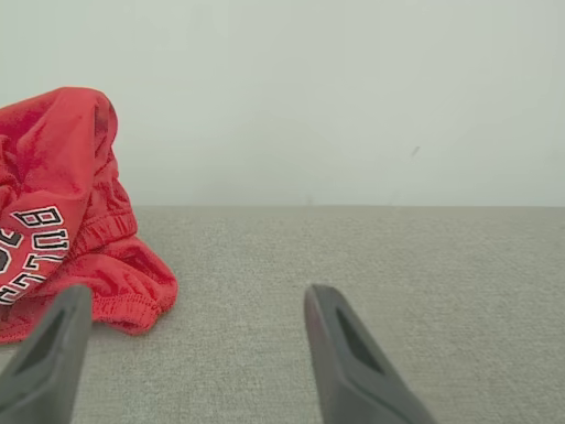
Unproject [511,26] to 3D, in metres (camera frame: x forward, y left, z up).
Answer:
(0.617, -0.235, 0.192)

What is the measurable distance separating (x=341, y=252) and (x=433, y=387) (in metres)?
0.13

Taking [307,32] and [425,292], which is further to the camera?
[307,32]

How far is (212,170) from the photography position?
613mm

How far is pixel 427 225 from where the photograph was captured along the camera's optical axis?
442 millimetres

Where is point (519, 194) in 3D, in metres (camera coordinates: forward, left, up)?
(0.717, -0.285, 0.020)

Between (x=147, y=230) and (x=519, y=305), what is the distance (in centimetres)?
24.1

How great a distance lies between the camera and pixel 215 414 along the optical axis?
0.752ft

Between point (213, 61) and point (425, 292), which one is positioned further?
point (213, 61)

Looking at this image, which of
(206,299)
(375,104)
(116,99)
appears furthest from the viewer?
(375,104)

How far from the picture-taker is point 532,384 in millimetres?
275

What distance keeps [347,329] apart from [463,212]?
0.42 m

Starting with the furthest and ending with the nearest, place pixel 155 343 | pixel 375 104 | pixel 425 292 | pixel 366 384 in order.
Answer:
1. pixel 375 104
2. pixel 425 292
3. pixel 155 343
4. pixel 366 384

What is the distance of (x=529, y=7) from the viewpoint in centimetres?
61.2

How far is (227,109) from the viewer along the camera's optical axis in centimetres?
58.6

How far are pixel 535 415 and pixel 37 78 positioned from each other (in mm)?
506

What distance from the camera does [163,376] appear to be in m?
0.24

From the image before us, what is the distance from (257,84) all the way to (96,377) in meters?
0.41

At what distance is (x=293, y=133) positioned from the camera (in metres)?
0.62

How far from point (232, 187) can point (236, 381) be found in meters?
0.40

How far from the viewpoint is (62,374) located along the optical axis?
0.258 ft

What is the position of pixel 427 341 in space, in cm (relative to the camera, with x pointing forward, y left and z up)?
(29.2, -7.4, -6.8)

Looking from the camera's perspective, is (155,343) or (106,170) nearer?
(155,343)
